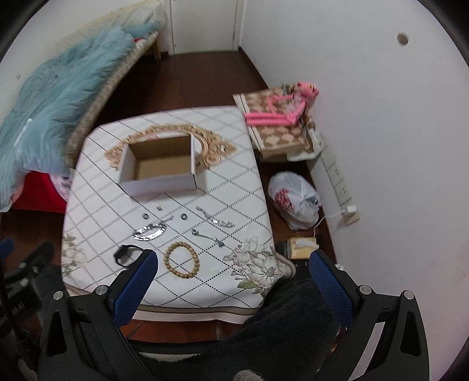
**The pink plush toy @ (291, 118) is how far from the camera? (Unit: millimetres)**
About 748 millimetres from the camera.

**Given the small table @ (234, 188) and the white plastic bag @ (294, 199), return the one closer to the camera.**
That's the small table.

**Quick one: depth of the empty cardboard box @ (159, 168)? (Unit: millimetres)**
447 millimetres, roughly.

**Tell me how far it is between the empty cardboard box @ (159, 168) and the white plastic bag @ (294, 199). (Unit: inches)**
21.7 inches

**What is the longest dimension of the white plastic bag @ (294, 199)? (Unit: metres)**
Estimated 0.320 metres.

